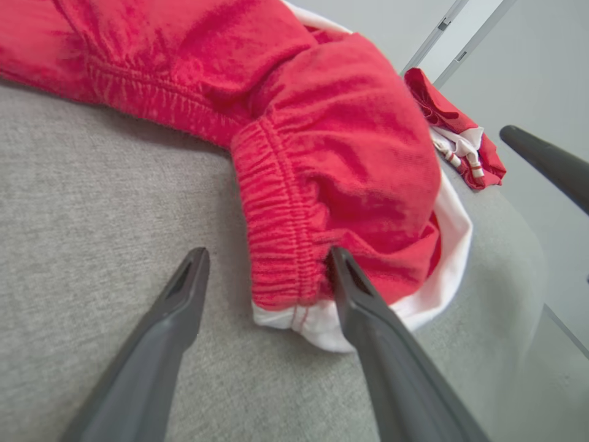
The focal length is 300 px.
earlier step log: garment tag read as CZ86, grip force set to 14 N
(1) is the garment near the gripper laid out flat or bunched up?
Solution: it's bunched up and folded over on itself.
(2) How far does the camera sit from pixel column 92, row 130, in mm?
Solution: 117 millimeters
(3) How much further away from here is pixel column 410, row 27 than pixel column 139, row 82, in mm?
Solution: 807 millimeters
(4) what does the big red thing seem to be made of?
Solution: soft fabric with an elastic edge
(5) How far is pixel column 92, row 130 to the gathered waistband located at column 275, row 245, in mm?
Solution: 93 millimeters
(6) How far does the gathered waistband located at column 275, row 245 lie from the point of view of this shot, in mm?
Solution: 93 millimeters
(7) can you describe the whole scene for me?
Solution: a crumpled red garment with some white showing lies on a grey woven surface, with two dark gripper fingers reaching toward it. a smaller red and white piece of cloth sits farther back near the edge. behind that is a plain pale grey background with a lighter strip running across the corner.
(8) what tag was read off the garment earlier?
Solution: the tag was read as CZ86.
